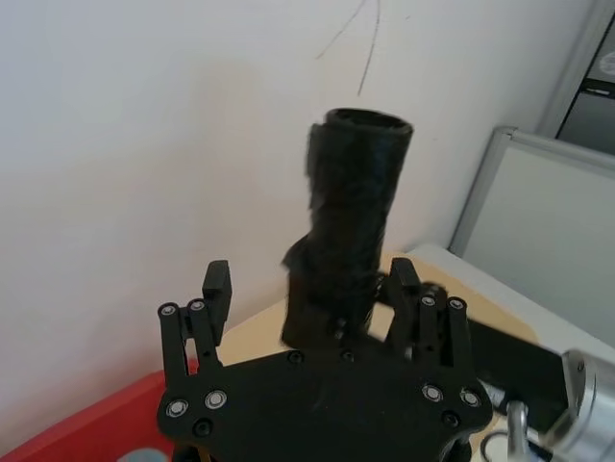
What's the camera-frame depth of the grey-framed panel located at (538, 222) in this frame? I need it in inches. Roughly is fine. Looking through the camera, the grey-framed panel located at (538, 222) is about 29 in away.
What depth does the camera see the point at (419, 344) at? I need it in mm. The point at (419, 344) appears at a camera distance of 139 mm.
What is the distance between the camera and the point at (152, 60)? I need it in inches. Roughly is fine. In this image, the depth of the point at (152, 60) is roughly 11 in.
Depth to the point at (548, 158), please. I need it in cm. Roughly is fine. Seen from the camera, the point at (548, 158) lies at a depth of 71 cm.
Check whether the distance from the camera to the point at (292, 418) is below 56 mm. Nope
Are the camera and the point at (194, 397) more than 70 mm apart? Yep
